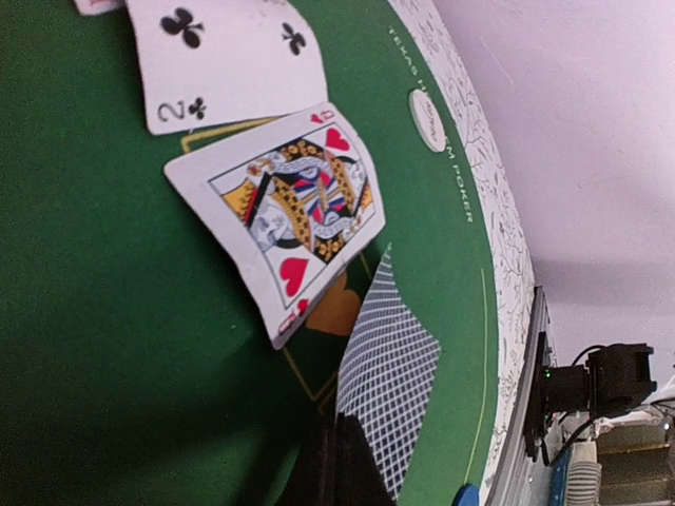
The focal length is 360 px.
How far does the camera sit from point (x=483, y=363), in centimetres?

23.5cm.

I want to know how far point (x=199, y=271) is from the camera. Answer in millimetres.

86mm.

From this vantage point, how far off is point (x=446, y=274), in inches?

8.1in.

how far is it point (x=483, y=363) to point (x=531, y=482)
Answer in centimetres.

26.1cm.

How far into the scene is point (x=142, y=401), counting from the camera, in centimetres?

6.7cm.

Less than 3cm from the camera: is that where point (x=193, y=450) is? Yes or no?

No.

